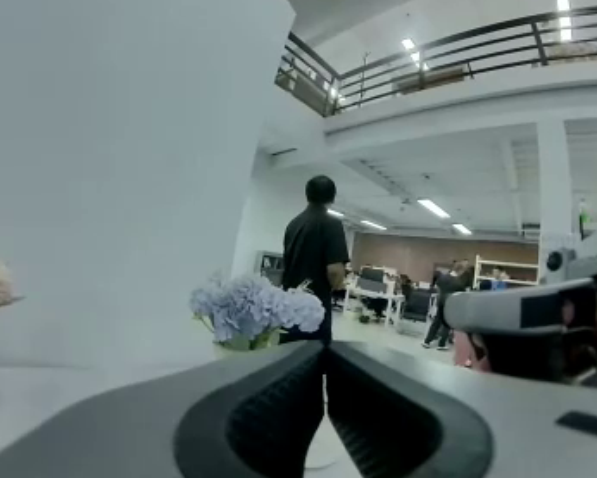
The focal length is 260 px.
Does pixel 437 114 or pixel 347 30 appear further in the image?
pixel 347 30

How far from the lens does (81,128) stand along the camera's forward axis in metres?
0.47

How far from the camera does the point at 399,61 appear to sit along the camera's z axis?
287.8 centimetres

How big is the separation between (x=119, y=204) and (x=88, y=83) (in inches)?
11.96

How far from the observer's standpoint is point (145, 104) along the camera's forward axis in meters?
0.56

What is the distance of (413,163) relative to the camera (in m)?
3.22

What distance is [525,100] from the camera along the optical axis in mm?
1491

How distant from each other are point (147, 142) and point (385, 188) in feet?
13.07

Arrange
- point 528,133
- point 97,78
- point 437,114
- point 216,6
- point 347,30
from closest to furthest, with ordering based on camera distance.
point 97,78, point 216,6, point 528,133, point 437,114, point 347,30

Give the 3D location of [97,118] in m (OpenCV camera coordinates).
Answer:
(-0.481, -0.271, 0.491)

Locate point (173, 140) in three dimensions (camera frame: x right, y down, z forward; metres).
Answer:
(-0.338, -0.256, 0.628)

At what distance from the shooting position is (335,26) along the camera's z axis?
133.27 inches

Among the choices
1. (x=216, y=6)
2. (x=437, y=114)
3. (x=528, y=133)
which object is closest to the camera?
(x=216, y=6)

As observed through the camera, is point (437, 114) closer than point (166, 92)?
No

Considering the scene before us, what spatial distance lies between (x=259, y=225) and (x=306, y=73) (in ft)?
7.83

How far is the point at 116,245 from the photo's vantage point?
0.56m

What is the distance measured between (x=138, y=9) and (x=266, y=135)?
2809 millimetres

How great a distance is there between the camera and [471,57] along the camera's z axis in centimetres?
212.7

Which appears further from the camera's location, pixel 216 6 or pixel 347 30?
pixel 347 30

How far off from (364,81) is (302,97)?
0.96 metres

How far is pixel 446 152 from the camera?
2.66 m

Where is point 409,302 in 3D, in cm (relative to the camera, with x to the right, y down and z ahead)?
(221.6, 132.5, 491.6)

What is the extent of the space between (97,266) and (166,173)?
286mm
